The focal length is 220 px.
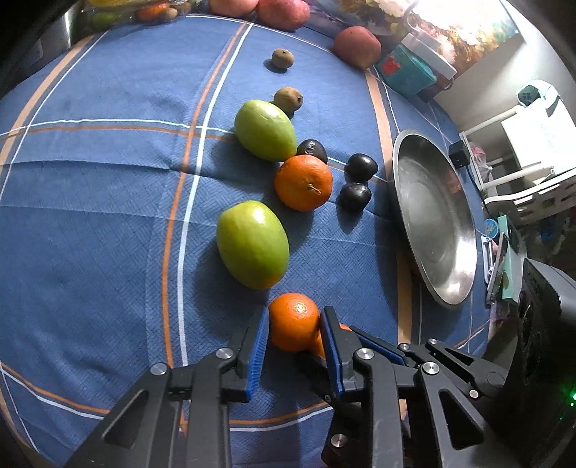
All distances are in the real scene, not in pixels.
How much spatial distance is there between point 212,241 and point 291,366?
0.101 m

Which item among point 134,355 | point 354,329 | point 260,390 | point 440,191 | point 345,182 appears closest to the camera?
point 134,355

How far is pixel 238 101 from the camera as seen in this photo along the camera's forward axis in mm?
154

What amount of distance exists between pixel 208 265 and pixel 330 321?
0.079m

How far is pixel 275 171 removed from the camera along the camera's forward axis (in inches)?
6.31

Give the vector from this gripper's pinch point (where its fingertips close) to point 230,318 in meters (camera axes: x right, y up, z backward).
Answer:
(-0.038, -0.006, 0.000)

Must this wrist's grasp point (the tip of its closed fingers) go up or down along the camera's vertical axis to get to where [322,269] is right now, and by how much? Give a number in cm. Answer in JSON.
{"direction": "up", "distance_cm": 2.2}

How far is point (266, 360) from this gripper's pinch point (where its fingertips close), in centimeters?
4.0

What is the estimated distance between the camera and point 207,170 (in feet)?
0.448

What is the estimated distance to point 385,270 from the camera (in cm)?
19.7

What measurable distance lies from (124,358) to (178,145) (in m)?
0.147

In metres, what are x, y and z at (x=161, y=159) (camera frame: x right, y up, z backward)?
(-0.089, 0.064, -0.122)

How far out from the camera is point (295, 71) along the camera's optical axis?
0.189m

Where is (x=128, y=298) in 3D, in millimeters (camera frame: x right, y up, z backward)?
(-98, -27, -104)

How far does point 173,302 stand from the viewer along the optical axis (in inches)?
4.61

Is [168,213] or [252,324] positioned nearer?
[252,324]

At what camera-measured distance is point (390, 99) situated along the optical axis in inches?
10.68

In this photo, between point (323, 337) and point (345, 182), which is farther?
point (345, 182)

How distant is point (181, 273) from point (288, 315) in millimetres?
69

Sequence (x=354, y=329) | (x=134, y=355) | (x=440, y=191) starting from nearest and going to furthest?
(x=134, y=355)
(x=354, y=329)
(x=440, y=191)

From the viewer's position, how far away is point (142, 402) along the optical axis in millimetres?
51

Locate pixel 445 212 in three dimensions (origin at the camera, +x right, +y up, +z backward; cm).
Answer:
(24.0, 6.5, -28.1)

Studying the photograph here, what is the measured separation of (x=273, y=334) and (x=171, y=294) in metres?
0.066

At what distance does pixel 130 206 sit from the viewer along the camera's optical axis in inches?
4.38

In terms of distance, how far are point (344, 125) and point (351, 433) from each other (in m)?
0.257

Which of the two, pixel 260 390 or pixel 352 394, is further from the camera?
pixel 260 390

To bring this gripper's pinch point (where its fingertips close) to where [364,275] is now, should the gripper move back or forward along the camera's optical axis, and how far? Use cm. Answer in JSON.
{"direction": "forward", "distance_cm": 5.3}
